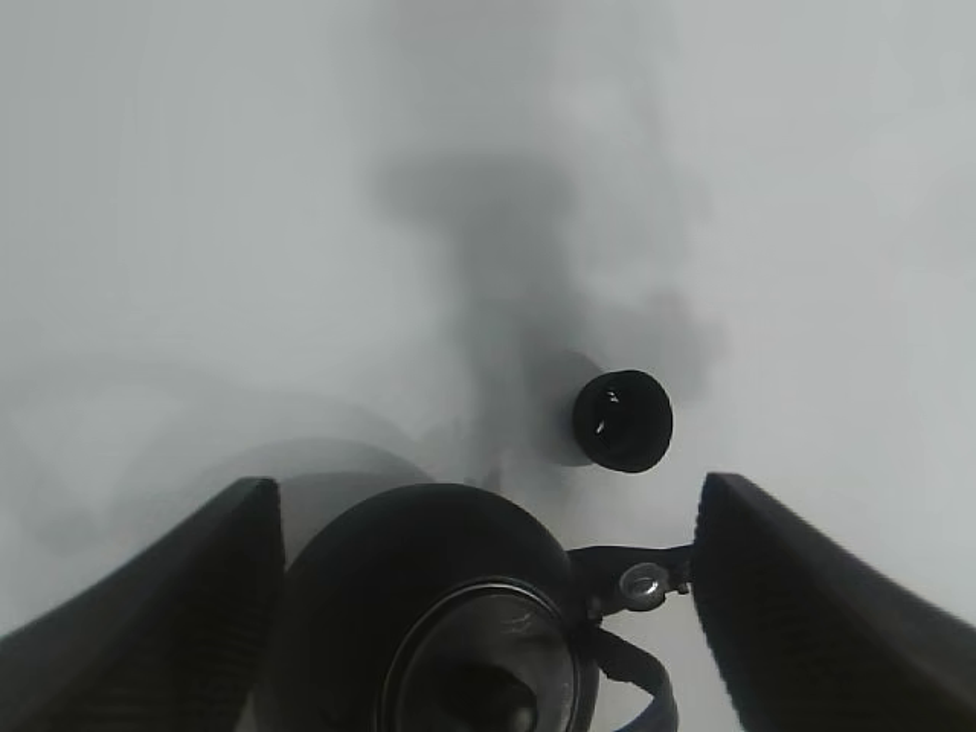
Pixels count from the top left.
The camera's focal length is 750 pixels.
### Which way is the kettle @ 456,609 from the hand, and how far along each of the hand's axes, in centimetres? A rough figure will do.
1 cm to the left, 11 cm down, 11 cm forward

### how much further does the gripper need to advance to be level with the teacup @ 622,421
(in centimetres) A rough figure will do.
~24 cm

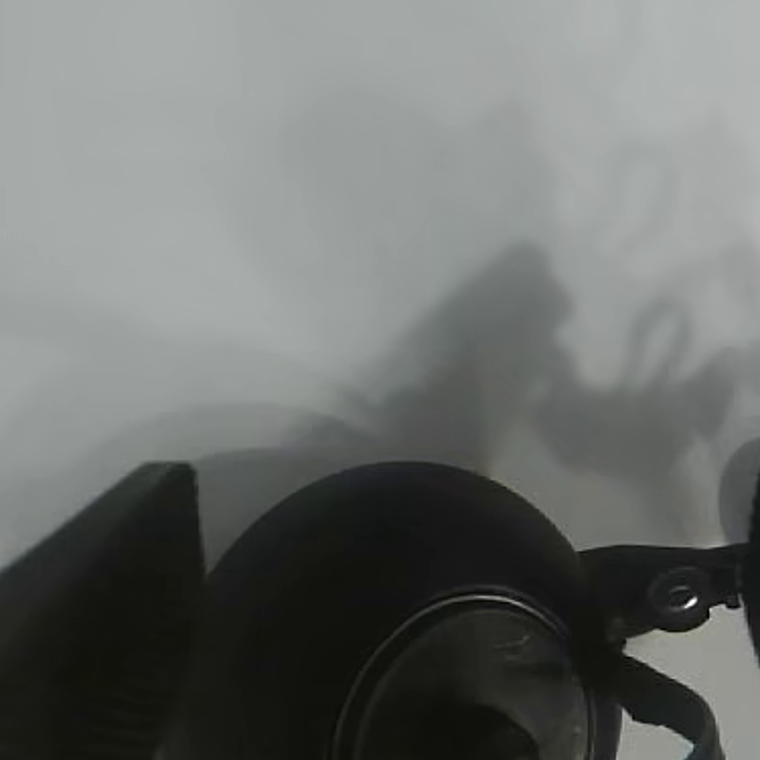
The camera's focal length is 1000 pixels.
### Which way is the kettle @ 416,641 from the hand, and how far along each of the hand's axes, in centimetres? A rough figure will do.
1 cm to the left, 11 cm down, 10 cm forward

